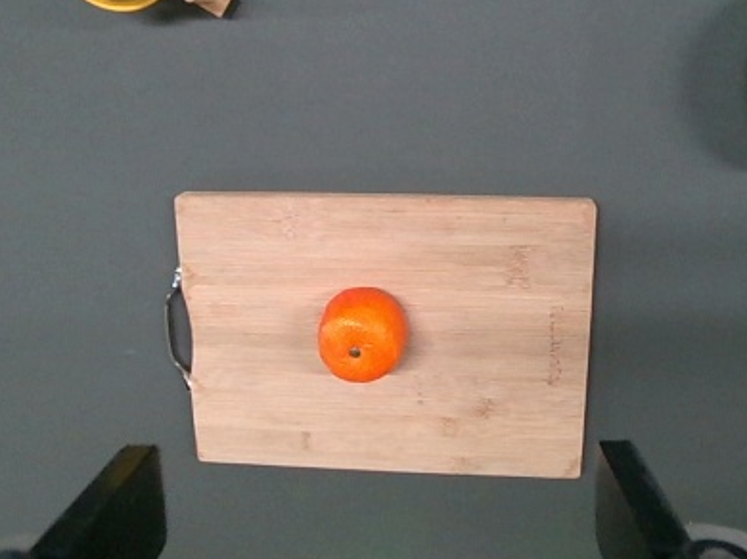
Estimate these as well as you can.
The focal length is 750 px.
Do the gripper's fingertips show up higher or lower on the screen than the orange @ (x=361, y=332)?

lower

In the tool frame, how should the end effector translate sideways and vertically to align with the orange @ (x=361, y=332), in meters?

0.040 to the left, then 0.060 down

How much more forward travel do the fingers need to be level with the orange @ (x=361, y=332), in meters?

0.378

